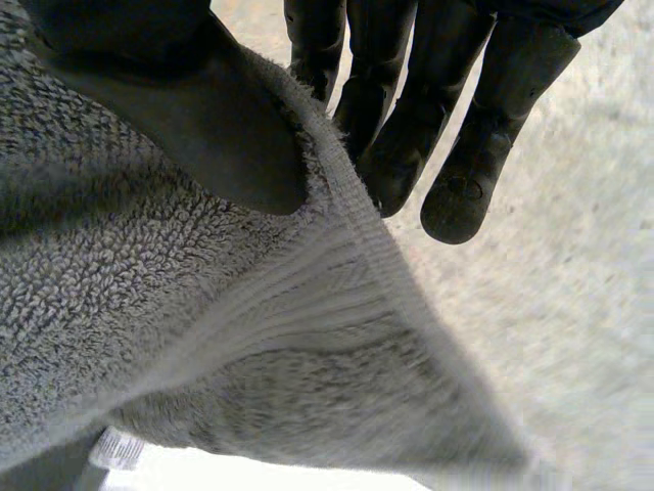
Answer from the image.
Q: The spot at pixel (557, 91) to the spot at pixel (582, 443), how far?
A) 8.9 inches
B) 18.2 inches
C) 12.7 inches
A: B) 18.2 inches
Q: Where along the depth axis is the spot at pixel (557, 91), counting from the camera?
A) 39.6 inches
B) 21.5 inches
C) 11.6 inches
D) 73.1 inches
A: B) 21.5 inches
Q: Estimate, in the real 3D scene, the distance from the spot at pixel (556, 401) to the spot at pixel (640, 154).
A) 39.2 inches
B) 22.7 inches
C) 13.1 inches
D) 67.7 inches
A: C) 13.1 inches
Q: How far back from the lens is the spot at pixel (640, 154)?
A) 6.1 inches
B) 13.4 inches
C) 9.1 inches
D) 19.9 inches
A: D) 19.9 inches
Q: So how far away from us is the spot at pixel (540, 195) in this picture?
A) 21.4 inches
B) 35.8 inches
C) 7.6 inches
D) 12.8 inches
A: A) 21.4 inches
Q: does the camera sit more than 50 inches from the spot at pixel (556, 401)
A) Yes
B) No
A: B) No
